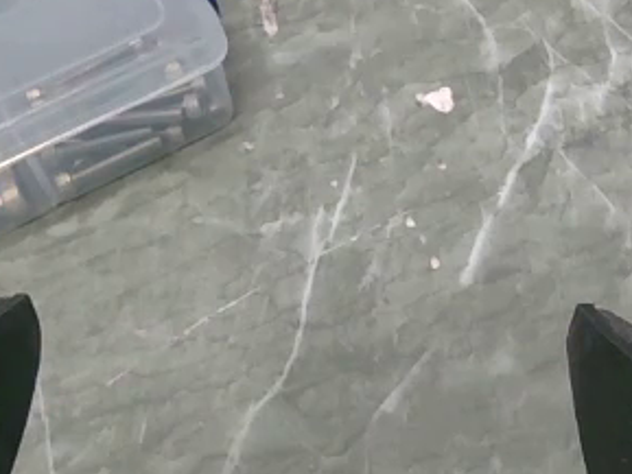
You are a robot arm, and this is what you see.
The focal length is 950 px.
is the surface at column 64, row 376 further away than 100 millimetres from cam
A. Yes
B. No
A
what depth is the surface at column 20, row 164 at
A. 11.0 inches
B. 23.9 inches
A
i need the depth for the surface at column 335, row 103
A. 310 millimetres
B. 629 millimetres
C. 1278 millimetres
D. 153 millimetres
A
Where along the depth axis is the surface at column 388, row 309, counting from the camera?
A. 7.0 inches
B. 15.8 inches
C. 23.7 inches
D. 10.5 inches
D
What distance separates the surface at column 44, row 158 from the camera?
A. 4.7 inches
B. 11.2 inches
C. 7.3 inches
B
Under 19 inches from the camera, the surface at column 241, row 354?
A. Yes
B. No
A
